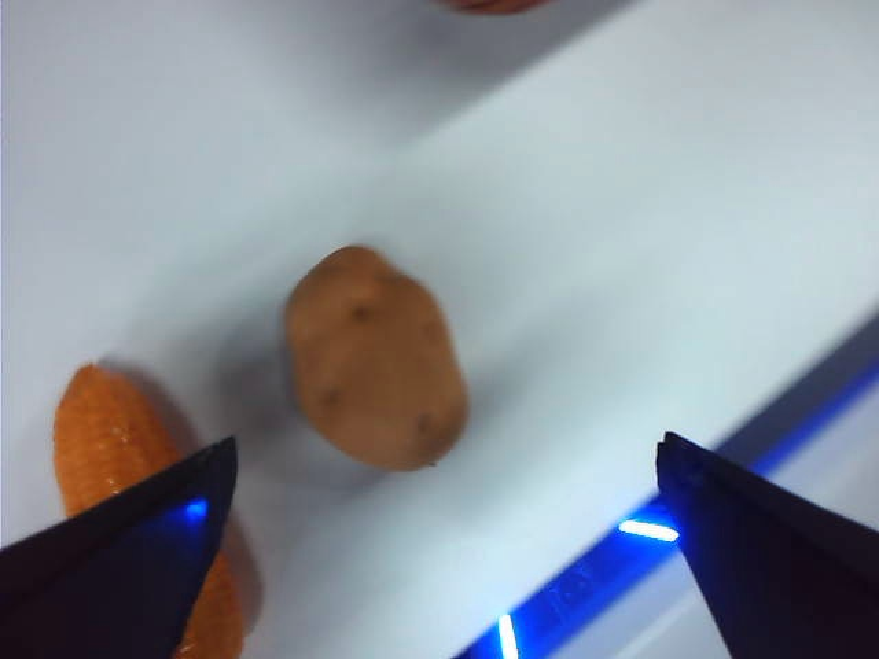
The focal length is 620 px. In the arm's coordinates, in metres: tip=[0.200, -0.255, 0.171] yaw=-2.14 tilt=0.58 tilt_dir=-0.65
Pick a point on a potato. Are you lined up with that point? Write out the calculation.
Potato: at (374, 356)
Spot straight below the gripper: (435, 461)
Error right in the picture ≈ -0.023 m
Error up in the picture ≈ 0.035 m
Picture right, in the arm's axes = (cos(yaw), sin(yaw)) = (cos(-2.14), sin(-2.14)) = (-0.539, -0.842)
Picture up, in the arm's axes = (-sin(yaw), cos(yaw)) = (0.842, -0.539)
Move = error right × picture right + error up × picture up = -0.023 × (-0.539, -0.842) + 0.035 × (0.842, -0.539) = (0.042, 0.001) m
Target = tip + move = (0.200, -0.255) + (0.042, 0.001) = (0.242, -0.254) m
Distance to move = √(0.042² + 0.001²) = 0.042 m
Lined up (within 0.02 m)? 0.042 ≥ 0.02, so no
